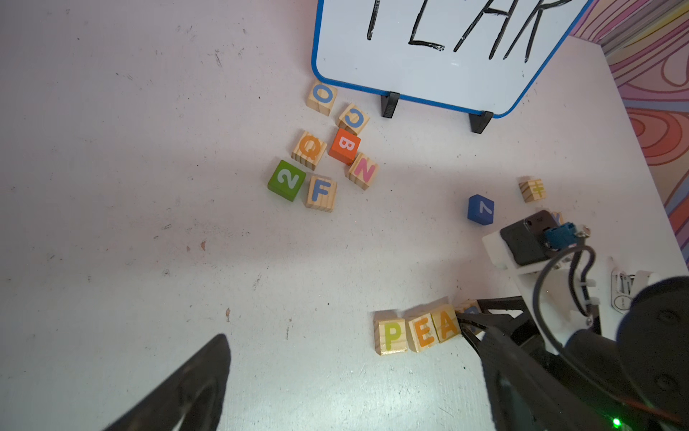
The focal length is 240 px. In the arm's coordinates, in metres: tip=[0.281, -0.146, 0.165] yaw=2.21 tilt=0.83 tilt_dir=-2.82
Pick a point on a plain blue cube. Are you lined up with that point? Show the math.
Plain blue cube: pixel (482, 207)
Where the gripper would land if lowered straight down: (295, 315)
Gap right in the picture ≈ 0.234 m
Gap up in the picture ≈ 0.120 m
Picture right, in the arm's axes = (cos(yaw), sin(yaw)) = (cos(2.21), sin(2.21)) = (-0.597, 0.803)
Picture up, in the arm's axes = (-sin(yaw), cos(yaw)) = (-0.803, -0.597)
Move = gap right × picture right + gap up × picture up = 0.234 × (-0.597, 0.803) + 0.120 × (-0.803, -0.597) = (-0.236, 0.116) m
Target = tip + move = (0.281, -0.146) + (-0.236, 0.116) = (0.045, -0.030) m
Distance to move = √((-0.236)² + 0.116²) = 0.263 m
Lined up (within 0.02 m)? 0.263 ≥ 0.02, so no
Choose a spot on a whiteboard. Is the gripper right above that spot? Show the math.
Whiteboard: pixel (417, 48)
Where the gripper would land if lowered straight down: (295, 315)
Gap right in the picture ≈ 0.113 m
Gap up in the picture ≈ 0.272 m
Picture right, in the arm's axes = (cos(yaw), sin(yaw)) = (cos(2.21), sin(2.21)) = (-0.597, 0.803)
Picture up, in the arm's axes = (-sin(yaw), cos(yaw)) = (-0.803, -0.597)
Move = gap right × picture right + gap up × picture up = 0.113 × (-0.597, 0.803) + 0.272 × (-0.803, -0.597) = (-0.286, -0.072) m
Target = tip + move = (0.281, -0.146) + (-0.286, -0.072) = (-0.005, -0.218) m
Distance to move = √((-0.286)² + (-0.072)²) = 0.295 m
Lined up (within 0.02 m)? 0.295 ≥ 0.02, so no
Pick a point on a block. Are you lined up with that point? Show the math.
Block: pixel (288, 177)
Where the gripper would land if lowered straight down: (295, 315)
Gap right in the picture ≈ -0.017 m
Gap up in the picture ≈ 0.128 m
Picture right, in the arm's axes = (cos(yaw), sin(yaw)) = (cos(2.21), sin(2.21)) = (-0.597, 0.803)
Picture up, in the arm's axes = (-sin(yaw), cos(yaw)) = (-0.803, -0.597)
Move = gap right × picture right + gap up × picture up = -0.017 × (-0.597, 0.803) + 0.128 × (-0.803, -0.597) = (-0.093, -0.090) m
Target = tip + move = (0.281, -0.146) + (-0.093, -0.090) = (0.188, -0.236) m
Distance to move = √((-0.093)² + (-0.090)²) = 0.129 m
Lined up (within 0.02 m)? 0.129 ≥ 0.02, so no
